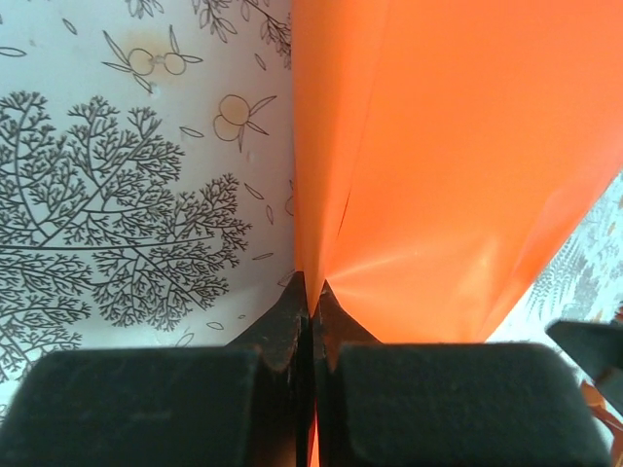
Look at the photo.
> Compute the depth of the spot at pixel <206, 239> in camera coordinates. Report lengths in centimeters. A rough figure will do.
About 13 centimeters
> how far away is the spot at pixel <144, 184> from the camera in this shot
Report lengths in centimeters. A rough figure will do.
About 11 centimeters
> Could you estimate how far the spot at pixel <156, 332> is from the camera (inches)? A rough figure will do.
About 5 inches
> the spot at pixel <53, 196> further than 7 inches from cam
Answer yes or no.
No
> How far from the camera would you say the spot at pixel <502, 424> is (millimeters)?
About 29 millimeters
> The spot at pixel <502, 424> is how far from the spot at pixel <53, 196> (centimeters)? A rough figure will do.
About 11 centimeters
